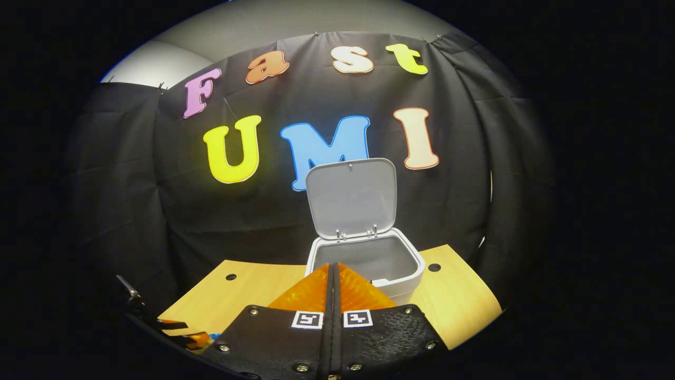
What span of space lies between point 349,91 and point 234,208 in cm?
77.9

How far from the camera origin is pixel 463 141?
1.904ft

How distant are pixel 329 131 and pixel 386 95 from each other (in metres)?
0.323

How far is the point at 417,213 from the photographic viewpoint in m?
0.681

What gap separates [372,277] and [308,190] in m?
0.320

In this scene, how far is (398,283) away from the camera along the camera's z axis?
20.9 centimetres

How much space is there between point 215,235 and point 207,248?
15.7 centimetres

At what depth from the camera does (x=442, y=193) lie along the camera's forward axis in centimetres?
64.9

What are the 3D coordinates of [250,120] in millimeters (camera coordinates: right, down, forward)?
(-361, -370, 608)

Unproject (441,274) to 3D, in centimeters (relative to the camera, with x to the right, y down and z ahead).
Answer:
(40.9, 34.0, 47.5)

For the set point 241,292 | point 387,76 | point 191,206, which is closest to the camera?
point 241,292

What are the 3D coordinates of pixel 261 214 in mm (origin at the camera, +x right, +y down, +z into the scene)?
(-312, 96, 688)

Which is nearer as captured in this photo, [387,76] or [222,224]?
[387,76]

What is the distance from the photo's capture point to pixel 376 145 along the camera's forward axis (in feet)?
2.086

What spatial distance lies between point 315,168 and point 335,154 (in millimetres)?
335

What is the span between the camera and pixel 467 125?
0.557 metres

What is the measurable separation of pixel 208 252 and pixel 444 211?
1302 millimetres

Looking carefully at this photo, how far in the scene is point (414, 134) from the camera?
614 mm

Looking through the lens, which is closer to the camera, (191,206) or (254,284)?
(254,284)

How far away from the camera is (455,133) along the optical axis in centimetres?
58.5

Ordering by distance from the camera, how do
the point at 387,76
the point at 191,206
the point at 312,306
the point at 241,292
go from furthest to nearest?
the point at 191,206
the point at 387,76
the point at 241,292
the point at 312,306

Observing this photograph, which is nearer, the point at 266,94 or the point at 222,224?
the point at 266,94

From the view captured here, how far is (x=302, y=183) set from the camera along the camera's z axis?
0.659 meters
